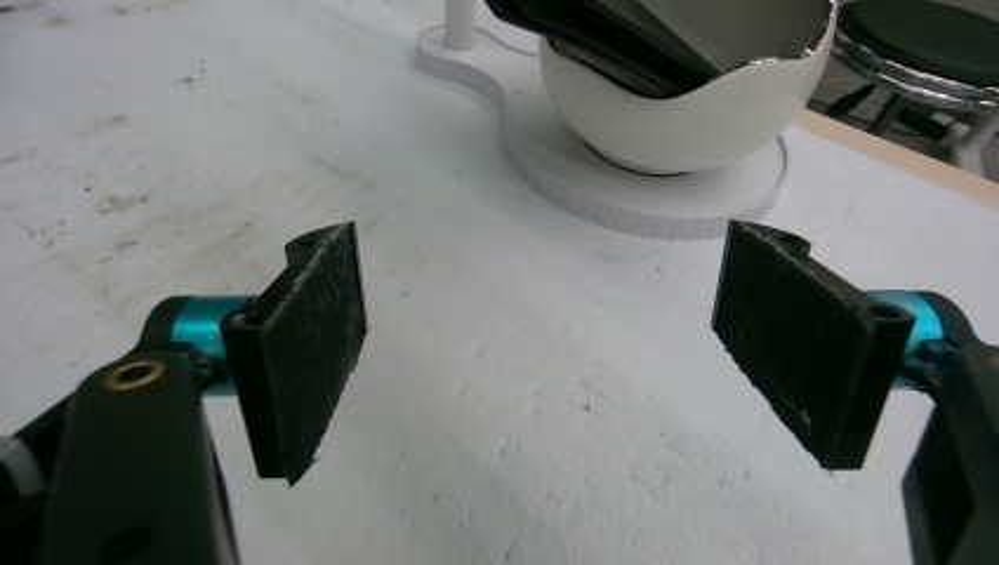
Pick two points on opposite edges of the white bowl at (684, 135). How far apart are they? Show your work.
Real span ≈ 11.3 cm
Edge pixels: (562, 112), (818, 77)
Span in the image = √((818 − 562)² + (112 − 77)²) = 258 px
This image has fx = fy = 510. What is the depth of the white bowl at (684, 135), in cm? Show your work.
Distance = focal length × real span / span in the image = 510 × 11.3 / 258 = 22.3 cm
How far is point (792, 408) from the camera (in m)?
0.089
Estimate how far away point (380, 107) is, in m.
0.317
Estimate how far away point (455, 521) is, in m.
0.165
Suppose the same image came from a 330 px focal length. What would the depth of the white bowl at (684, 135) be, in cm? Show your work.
Distance = focal length × real span / span in the image = 330 × 11.3 / 258 = 14.5 cm
